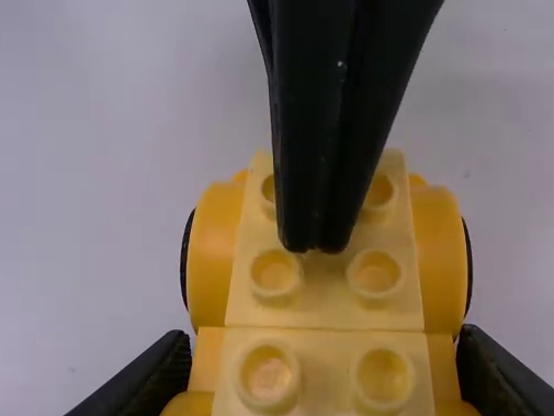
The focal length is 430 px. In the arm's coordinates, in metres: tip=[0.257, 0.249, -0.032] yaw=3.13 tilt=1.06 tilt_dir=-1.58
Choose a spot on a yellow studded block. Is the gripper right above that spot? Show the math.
Yellow studded block: pixel (298, 391)
Going straight down, the gripper lands at: (321, 353)
Error right in the image ≈ -0.004 m
Error up in the image ≈ -0.013 m
Image right, in the arm's axes = (cos(yaw), sin(yaw)) = (cos(3.13), sin(3.13)) = (-1.000, 0.012)
Image up, in the arm's axes = (-sin(yaw), cos(yaw)) = (-0.012, -1.000)
Move = error right × image right + error up × image up = -0.004 × (-1.000, 0.012) + (-0.013) × (-0.012, -1.000) = (0.004, 0.013) m
Target = tip + move = (0.257, 0.249) + (0.004, 0.013) = (0.261, 0.262) m
Length of the move = √(0.004² + 0.013²) = 0.014 m
Lined up (within 0.02 m)? 0.014 < 0.02, so yes
